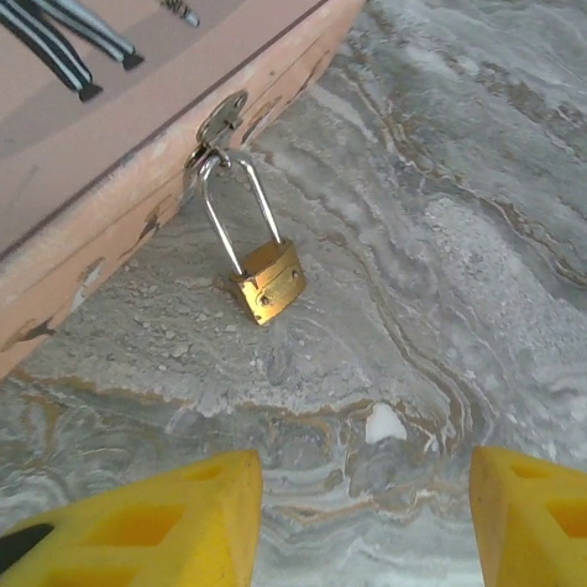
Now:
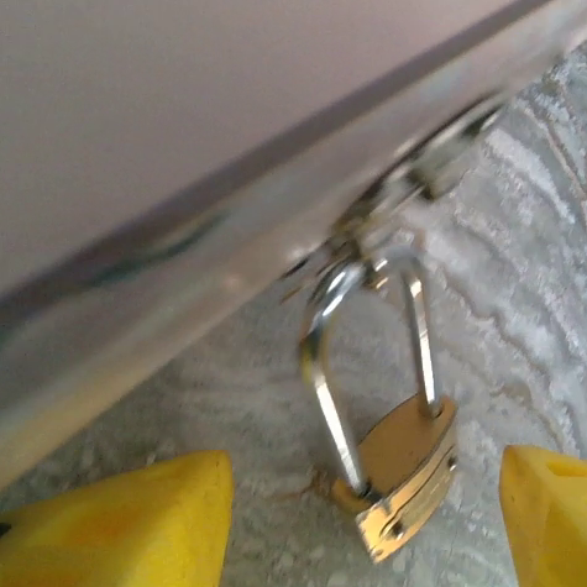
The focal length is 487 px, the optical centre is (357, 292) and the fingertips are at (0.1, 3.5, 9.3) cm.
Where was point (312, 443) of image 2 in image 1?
[212, 262]
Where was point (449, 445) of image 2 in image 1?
[291, 261]
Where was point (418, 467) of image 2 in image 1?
[269, 264]
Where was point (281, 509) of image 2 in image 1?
[197, 294]
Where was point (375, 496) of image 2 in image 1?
[247, 276]
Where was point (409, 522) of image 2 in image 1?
[273, 299]
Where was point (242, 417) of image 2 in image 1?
[172, 250]
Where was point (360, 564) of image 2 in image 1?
[243, 321]
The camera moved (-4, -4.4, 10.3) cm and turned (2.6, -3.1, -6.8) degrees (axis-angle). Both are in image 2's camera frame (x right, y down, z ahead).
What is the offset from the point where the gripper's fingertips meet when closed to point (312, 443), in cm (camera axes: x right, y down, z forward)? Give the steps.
Same point in image 1: (212, 262)
Lens distortion: small
Without the rotation = (212, 262) rotated by (-2.6, 3.1, 6.8) degrees = (244, 269)
Disparity in y = 269 − 443 = -174 px
Pixels from centre = 269 − 292 = -23 px
Depth = (focal length × move down − pixels from centre × move ahead) / disparity = (487 × (-4.4) − (-23) × 10.3) / (-174) = (-2142.8 − (-236.9)) / (-174) = -1905.9 / (-174) = 11.0 cm
Right of the camera = (x − centre x) × depth / focal length = (312 − 357) × 11.0 / 487 = -1.0 cm
Down from the camera = (y − centre y) × depth / focal length = (443 − 292) × 11.0 / 487 = 3.4 cm
From the fingertips = (right, down, depth) − fingertips = (-1.0, 3.4, 11.0) − (0.1, 3.5, 9.3) = (-1.1, -0.1, 1.7) cm
Between the fingers? maybe
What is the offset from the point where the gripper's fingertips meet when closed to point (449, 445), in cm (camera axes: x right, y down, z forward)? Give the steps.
Same point in image 1: (291, 261)
Lens distortion: small
Without the rotation = (291, 261) rotated by (-2.6, 3.1, 6.8) degrees = (321, 277)
Disparity in y = 277 − 445 = -168 px
Pixels from centre = 277 − 292 = -15 px
Depth = (focal length × move down − pixels from centre × move ahead) / disparity = (487 × (-4.4) − (-15) × 10.3) / (-168) = (-2142.8 − (-154.5)) / (-168) = -1988.3 / (-168) = 11.8 cm
Right of the camera = (x − centre x) × depth / focal length = (449 − 357) × 11.8 / 487 = 2.2 cm
Down from the camera = (y − centre y) × depth / focal length = (445 − 292) × 11.8 / 487 = 3.7 cm
From the fingertips = (right, down, depth) − fingertips = (2.2, 3.7, 11.8) − (0.1, 3.5, 9.3) = (2.1, 0.2, 2.5) cm
Between the fingers? no
